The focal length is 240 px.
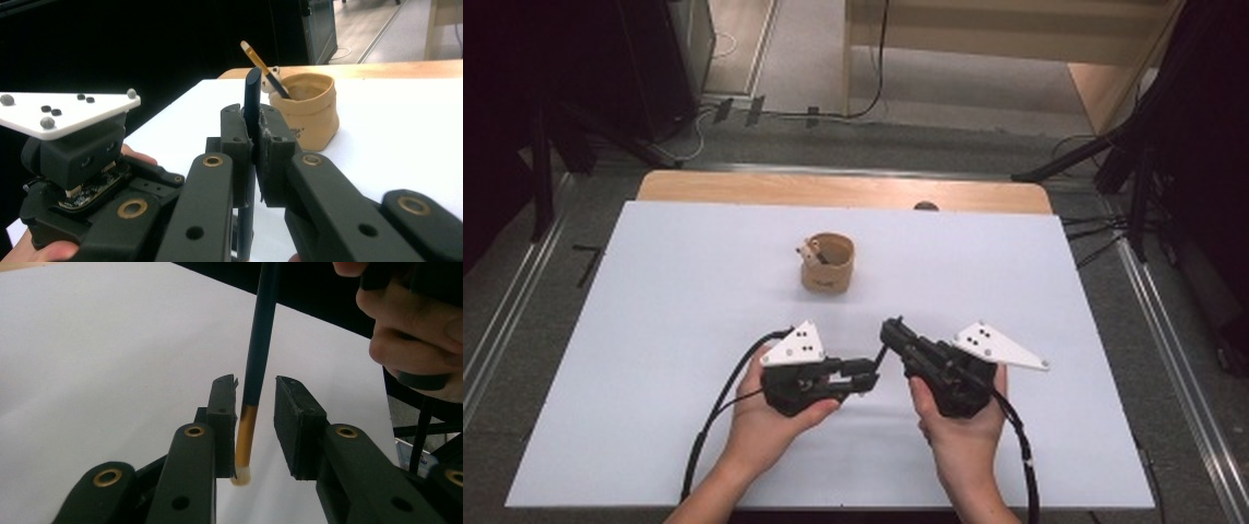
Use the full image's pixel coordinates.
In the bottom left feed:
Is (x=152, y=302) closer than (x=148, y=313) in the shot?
No

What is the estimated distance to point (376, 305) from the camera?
126mm

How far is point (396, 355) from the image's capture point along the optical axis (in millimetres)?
126

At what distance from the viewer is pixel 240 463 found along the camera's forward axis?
118 mm

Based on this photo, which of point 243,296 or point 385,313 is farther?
point 243,296

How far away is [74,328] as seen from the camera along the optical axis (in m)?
0.248

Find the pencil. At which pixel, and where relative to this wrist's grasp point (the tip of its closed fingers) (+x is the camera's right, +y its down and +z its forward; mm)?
(256,354), offset (1, -18, -16)

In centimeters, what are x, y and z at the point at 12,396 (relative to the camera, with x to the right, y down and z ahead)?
(-16.1, 0.3, 17.3)

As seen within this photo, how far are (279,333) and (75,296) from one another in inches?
10.71

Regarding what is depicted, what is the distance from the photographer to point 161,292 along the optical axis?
35.6cm

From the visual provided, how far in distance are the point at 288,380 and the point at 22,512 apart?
6.08 inches

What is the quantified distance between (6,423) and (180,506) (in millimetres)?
175

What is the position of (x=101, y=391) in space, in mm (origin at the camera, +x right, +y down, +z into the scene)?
(-109, -1, 196)

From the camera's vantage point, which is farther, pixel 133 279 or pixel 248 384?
pixel 133 279

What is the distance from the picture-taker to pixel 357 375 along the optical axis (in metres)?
0.313

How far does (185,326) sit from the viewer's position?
0.302m

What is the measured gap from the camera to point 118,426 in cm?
17.6

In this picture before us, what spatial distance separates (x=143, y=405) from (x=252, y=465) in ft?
0.330
